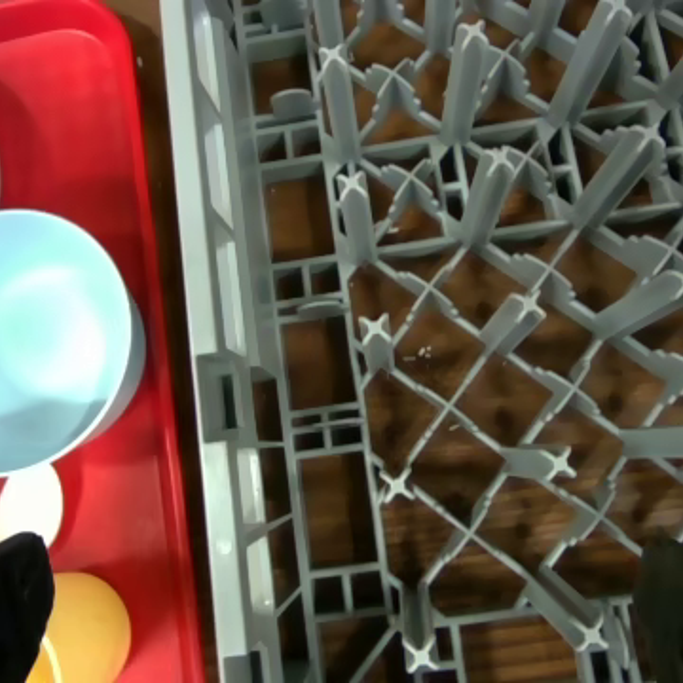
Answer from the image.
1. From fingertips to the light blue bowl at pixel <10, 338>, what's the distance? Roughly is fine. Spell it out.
eleven inches
